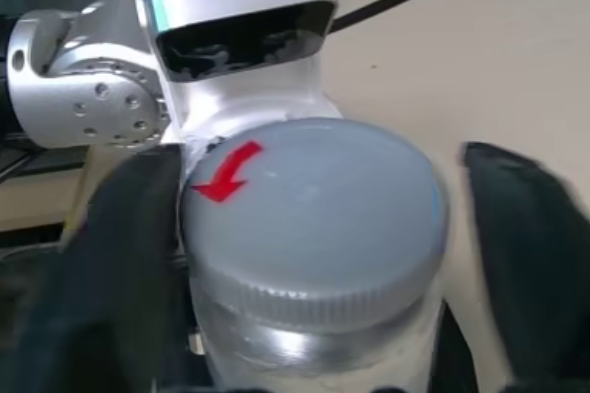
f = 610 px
The grey cap at column 317, row 215 has a depth from the camera of 11.2 centimetres.
The grey cap at column 317, row 215 has a width of 4.8 centimetres.
